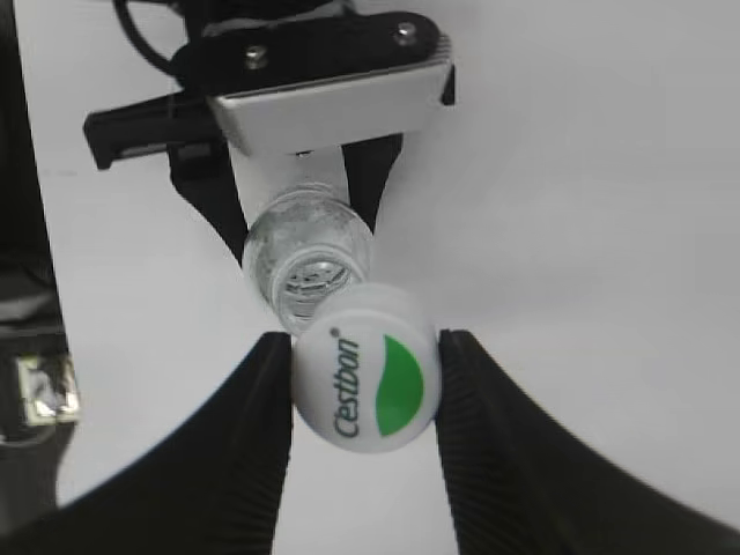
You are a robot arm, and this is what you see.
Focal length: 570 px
Suppose a radar at the camera lens pinged once. Would the echo off the small round white plastic cap located at column 365, row 359 arrive after the echo off the bottle located at column 309, row 243?

No.

Would the lens need a shorter focus distance for the bottle located at column 309, row 243 than for the small round white plastic cap located at column 365, row 359?

No.

If the photo is cropped starting at the lower edge, would the bottle located at column 309, row 243 be removed before the small round white plastic cap located at column 365, row 359?

No.

